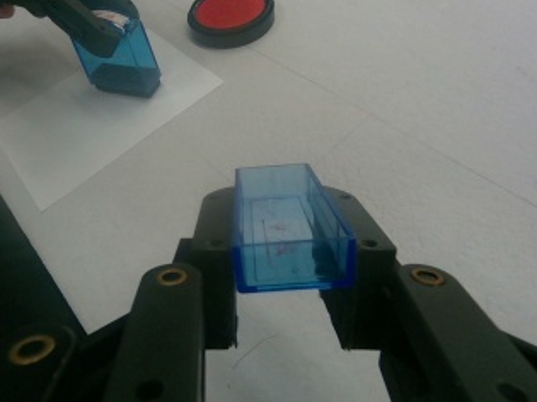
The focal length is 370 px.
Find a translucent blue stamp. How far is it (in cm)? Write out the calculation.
Location: (292, 251)
Edge pixels: (234, 230), (349, 224)
Size in the image = sqrt((349 - 234)^2 + (230 - 224)^2) = 115 px
Real size: about 2.5 cm
Depth = focal length * real size / size in the image = 370 * 2.5 / 115 = 8.0 cm
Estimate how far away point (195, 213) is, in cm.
20.8
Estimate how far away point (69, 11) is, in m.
0.213
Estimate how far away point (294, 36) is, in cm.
27.8
